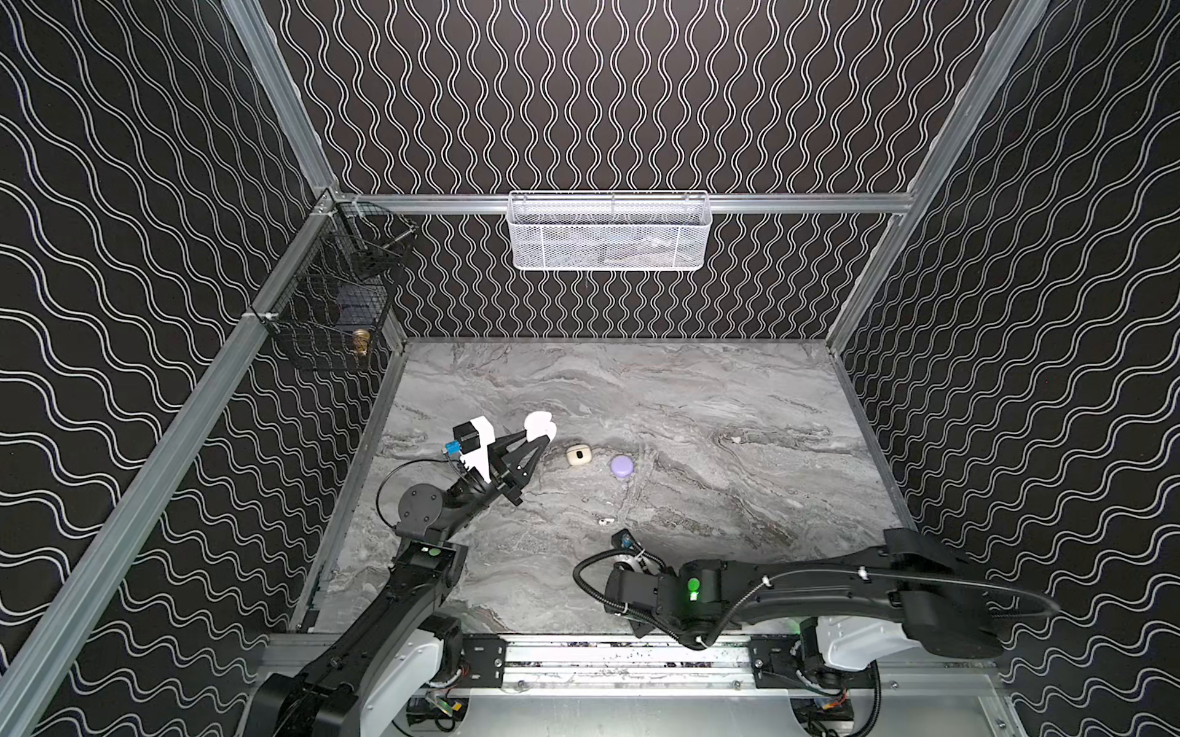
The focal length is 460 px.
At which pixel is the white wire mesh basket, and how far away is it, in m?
(549, 231), 1.039 m
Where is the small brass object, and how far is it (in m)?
(361, 336), 0.831 m
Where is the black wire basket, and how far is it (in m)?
(326, 307), 0.952 m
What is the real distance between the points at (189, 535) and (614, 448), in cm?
72.5
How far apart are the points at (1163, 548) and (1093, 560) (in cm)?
8.3
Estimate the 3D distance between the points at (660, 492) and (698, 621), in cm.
41.3
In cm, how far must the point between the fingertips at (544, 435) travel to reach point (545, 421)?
2.3
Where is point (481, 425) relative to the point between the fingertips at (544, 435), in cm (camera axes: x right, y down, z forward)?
-7.5, -2.2, -8.8
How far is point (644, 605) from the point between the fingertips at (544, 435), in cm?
27.5
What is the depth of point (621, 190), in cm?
95.5
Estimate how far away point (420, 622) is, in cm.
57.3
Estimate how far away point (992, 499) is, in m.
0.758
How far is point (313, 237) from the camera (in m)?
0.847
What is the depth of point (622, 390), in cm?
112.8
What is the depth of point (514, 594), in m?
0.833
